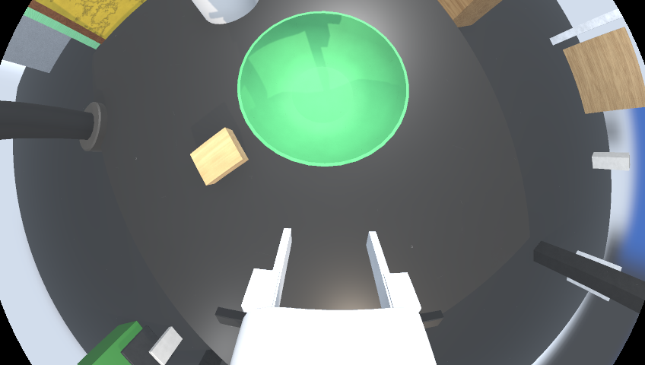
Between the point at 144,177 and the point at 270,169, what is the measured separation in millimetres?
199

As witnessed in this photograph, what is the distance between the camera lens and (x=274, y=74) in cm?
22.0

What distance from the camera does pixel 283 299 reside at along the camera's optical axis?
25.9 centimetres

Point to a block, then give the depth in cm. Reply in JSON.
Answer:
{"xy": [218, 156], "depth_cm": 21.8}

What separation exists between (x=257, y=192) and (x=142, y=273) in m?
1.350

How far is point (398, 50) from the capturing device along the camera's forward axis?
23.7 cm

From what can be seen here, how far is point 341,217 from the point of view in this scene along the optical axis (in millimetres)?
252

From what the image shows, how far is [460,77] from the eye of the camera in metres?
0.243

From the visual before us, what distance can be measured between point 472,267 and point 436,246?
98mm

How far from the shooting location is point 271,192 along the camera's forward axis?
0.246 m

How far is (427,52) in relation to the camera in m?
0.238

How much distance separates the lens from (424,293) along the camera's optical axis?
0.268m

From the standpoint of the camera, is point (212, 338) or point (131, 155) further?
point (212, 338)

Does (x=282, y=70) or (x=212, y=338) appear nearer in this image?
(x=282, y=70)

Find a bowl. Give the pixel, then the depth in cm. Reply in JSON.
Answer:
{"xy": [322, 89], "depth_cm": 23.4}

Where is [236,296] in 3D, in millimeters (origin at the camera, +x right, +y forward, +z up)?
(-122, 256, -161)

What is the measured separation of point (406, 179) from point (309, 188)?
0.119 meters

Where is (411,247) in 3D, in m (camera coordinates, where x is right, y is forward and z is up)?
(0.119, 0.260, -0.087)
